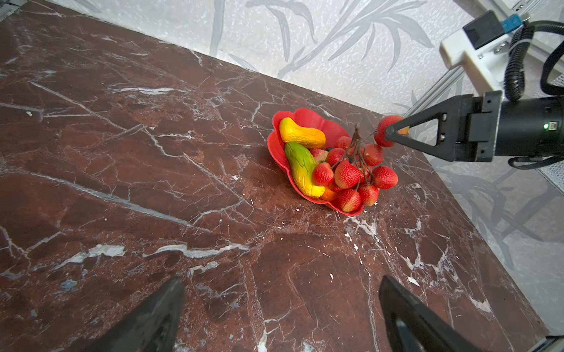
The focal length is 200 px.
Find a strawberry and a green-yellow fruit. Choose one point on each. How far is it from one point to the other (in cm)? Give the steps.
Strawberry: pixel (384, 181), depth ≈ 32.4 cm
Green-yellow fruit: pixel (300, 158), depth ≈ 37.5 cm
Offset across the image ≈ 13.9 cm
Depth offset = 37.5 - 32.4 = 5.1 cm
Distance = √(offset across the image² + depth offset²) = √(13.9² + 5.1²) = 14.8 cm
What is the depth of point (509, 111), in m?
0.202
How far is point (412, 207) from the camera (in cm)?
52.3
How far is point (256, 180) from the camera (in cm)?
35.9
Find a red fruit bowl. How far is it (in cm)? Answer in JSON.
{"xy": [306, 118], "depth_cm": 46.7}
